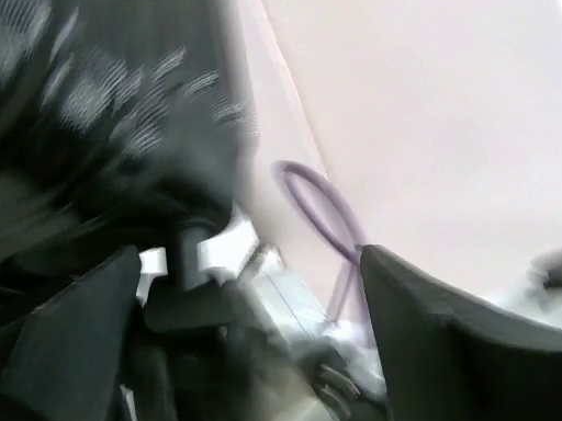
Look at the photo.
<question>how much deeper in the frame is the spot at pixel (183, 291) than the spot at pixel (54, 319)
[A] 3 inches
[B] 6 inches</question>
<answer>A</answer>
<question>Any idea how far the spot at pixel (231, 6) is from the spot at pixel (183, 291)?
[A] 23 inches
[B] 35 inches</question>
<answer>A</answer>
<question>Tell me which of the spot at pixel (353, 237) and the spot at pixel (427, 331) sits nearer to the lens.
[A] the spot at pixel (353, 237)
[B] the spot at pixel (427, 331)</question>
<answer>B</answer>
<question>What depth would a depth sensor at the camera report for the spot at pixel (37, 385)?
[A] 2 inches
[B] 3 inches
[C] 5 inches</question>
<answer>B</answer>
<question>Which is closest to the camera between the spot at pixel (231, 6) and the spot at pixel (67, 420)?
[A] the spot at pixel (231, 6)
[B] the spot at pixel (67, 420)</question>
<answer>B</answer>
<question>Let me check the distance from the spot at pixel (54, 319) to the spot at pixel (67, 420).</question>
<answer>1 inch</answer>
